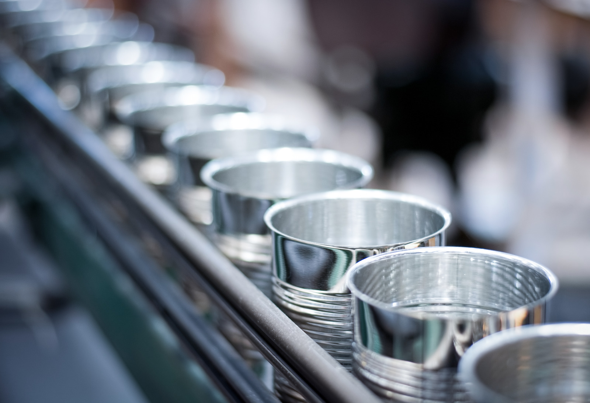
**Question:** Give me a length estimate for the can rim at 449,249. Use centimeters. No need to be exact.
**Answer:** 7 cm

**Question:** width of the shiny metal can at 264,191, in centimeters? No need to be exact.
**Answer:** 7 cm

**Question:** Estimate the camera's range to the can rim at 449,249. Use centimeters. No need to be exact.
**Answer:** 40 cm

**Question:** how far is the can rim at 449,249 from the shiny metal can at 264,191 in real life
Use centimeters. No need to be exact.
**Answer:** 16 cm

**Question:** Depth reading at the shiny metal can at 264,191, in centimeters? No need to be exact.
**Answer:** 54 cm

